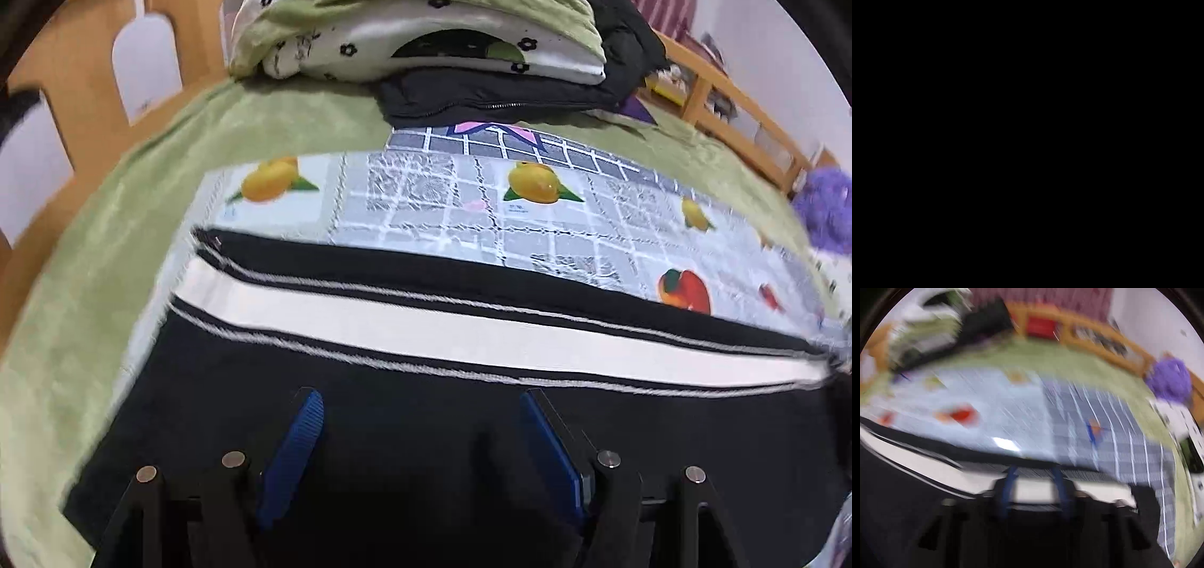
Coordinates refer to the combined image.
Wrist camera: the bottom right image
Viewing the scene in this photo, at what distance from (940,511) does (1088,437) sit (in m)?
0.236

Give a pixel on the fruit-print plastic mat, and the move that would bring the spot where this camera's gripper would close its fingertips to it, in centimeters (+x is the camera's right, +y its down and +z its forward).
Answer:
(993, 408), offset (-8.2, -8.8, 11.9)

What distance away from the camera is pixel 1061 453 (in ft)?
0.675

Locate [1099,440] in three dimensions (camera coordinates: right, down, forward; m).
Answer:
(0.121, 0.010, 0.225)

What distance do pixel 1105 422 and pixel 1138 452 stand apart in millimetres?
103

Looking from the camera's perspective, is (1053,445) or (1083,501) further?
(1053,445)

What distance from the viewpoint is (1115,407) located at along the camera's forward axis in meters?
0.336

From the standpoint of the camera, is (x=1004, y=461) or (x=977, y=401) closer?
(x=1004, y=461)

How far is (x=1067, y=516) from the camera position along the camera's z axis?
0.063 metres

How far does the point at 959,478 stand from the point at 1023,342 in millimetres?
781

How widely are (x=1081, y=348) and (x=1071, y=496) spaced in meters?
0.891

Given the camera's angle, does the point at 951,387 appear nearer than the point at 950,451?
No

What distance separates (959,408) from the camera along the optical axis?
0.235 meters

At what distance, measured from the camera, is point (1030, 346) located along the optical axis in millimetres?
600

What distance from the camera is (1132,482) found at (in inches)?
6.98

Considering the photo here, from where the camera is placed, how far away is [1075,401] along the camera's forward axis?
311 millimetres

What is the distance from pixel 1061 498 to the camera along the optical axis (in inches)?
3.11

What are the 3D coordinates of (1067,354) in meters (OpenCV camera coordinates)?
(0.181, -0.435, 0.610)
